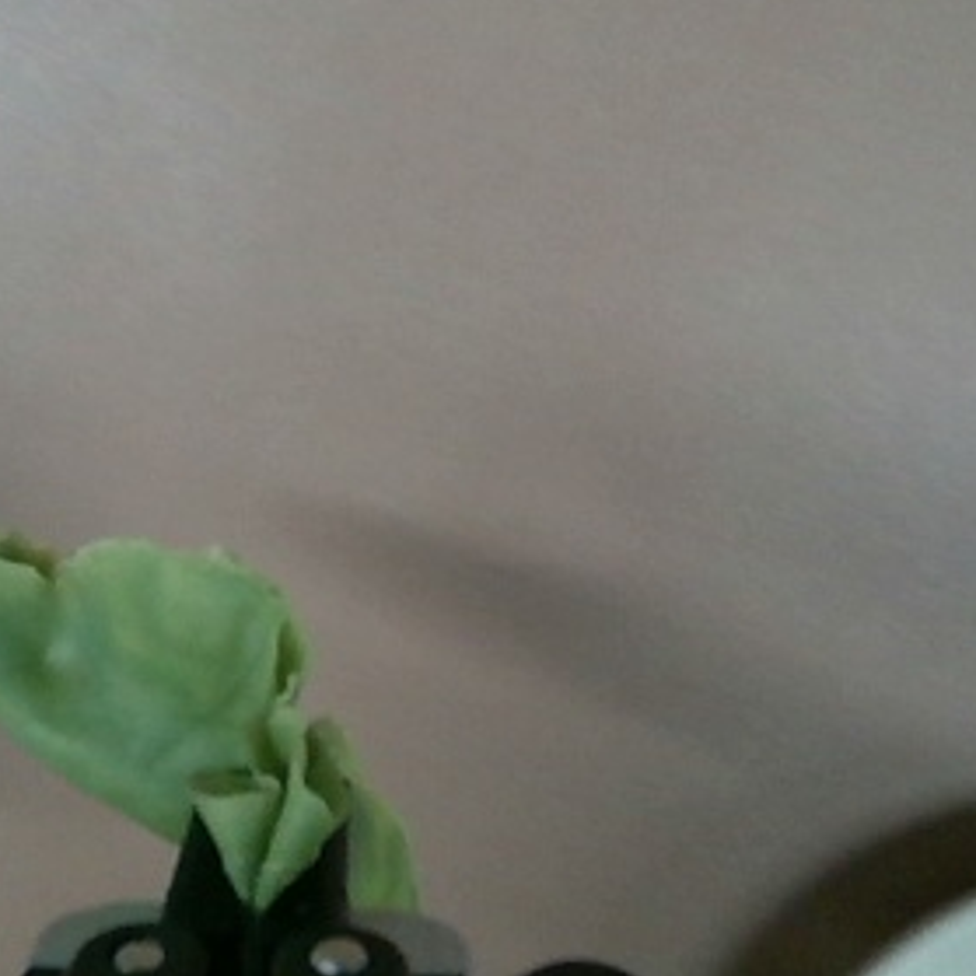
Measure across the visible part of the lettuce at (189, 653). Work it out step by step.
Physical size: about 3.0 cm
Opposite edges: (93, 793), (248, 568)
Size in pixels = sqrt((248 - 93)^2 + (793 - 568)^2) = 273 px
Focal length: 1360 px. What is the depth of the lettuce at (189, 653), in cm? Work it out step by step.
Distance = focal length * physical size / size in pixels = 1360 * 3.0 / 273 = 14.9 cm
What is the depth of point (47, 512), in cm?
32.1
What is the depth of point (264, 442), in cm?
31.8
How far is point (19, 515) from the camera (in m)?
0.321
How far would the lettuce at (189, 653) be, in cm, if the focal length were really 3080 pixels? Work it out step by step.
Distance = focal length * physical size / size in pixels = 3080 * 3.0 / 273 = 33.8 cm
